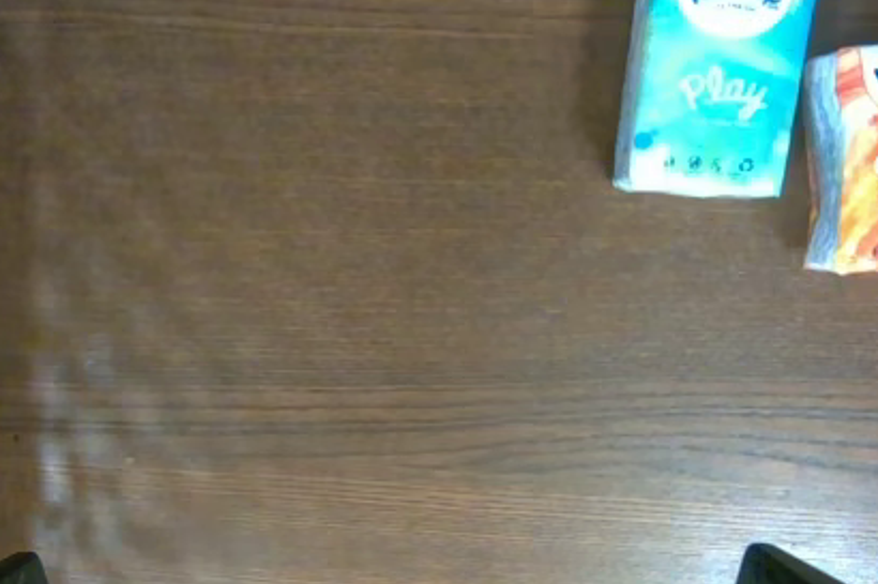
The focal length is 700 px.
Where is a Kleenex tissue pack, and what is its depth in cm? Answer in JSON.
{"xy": [722, 9], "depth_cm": 22.6}
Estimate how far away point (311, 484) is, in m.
0.298
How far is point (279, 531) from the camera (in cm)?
30.3
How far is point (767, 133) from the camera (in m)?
0.232
